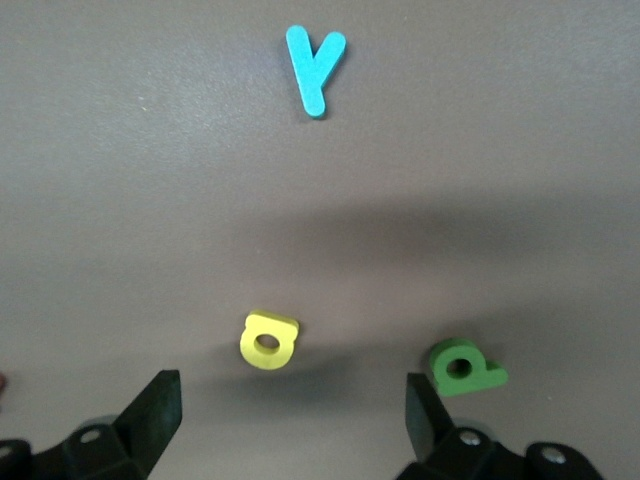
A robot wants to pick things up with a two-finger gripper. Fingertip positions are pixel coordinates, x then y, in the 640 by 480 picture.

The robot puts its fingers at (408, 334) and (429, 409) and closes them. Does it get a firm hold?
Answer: No

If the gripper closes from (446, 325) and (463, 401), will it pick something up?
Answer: Yes

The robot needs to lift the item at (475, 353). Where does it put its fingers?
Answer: [[441, 294], [485, 426]]

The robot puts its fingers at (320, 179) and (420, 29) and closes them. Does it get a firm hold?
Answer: No

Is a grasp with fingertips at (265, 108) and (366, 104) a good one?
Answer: Yes

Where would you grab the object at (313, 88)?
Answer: [[267, 129], [365, 4]]

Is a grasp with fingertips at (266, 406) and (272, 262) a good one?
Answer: Yes

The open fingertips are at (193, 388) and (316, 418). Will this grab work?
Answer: No

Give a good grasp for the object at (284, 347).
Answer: [[221, 325], [316, 351]]

